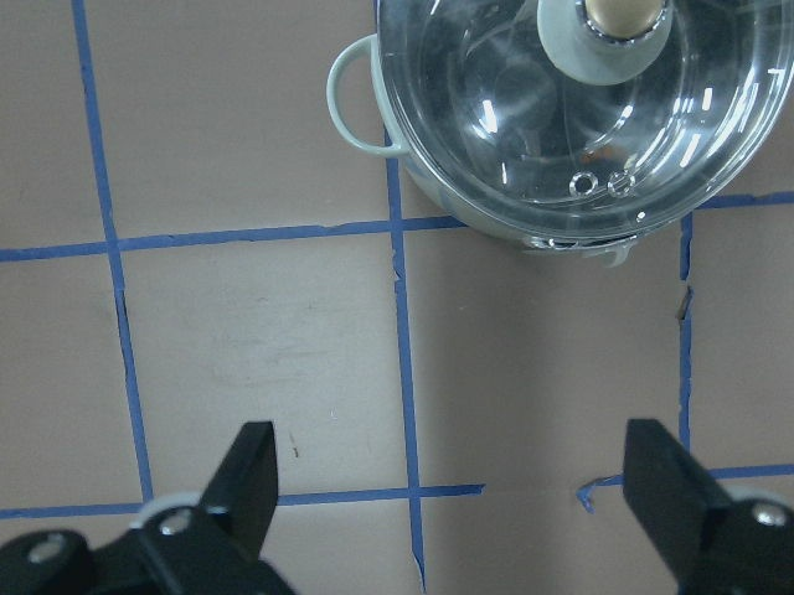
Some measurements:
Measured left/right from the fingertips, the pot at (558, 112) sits 0.09 m to the right.
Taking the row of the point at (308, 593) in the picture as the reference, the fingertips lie above it.
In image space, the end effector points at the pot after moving up.
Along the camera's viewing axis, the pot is 0.42 m out.
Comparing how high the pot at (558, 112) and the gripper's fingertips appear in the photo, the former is higher.
